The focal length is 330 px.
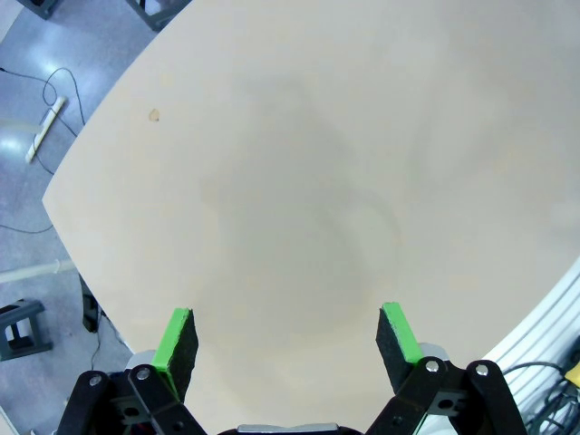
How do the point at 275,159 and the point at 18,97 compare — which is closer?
the point at 275,159

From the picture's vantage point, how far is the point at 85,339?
4.941 feet

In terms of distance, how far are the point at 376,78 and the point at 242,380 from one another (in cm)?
38.9

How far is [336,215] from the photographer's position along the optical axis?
1.132ft

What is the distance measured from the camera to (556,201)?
288 mm

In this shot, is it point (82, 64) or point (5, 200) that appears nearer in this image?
point (82, 64)

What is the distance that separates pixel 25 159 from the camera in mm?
1542

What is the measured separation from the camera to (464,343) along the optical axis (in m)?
0.317

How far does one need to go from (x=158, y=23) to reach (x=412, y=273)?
157.6 cm

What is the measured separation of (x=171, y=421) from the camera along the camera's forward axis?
0.077m

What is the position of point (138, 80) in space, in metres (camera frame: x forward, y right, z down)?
(0.396, -0.210, -0.199)

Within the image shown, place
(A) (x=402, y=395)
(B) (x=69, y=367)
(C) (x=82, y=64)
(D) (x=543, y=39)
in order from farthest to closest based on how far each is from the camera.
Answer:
(B) (x=69, y=367) > (C) (x=82, y=64) > (D) (x=543, y=39) > (A) (x=402, y=395)

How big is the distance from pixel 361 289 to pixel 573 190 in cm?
28.6

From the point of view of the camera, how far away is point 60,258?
1.543 metres

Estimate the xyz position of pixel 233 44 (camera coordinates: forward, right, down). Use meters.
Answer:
(0.364, -0.069, -0.222)

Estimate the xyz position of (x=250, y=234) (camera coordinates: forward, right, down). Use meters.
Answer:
(0.366, -0.043, 0.012)

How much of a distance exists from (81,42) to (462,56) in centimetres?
203.9

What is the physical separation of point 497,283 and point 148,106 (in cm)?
48.0

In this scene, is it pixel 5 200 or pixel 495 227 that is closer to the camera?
pixel 495 227

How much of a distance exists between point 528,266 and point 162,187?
447 mm

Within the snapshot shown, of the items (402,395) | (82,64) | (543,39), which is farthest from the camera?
(82,64)

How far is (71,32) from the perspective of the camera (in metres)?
1.486

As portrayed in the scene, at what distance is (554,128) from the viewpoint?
284 millimetres
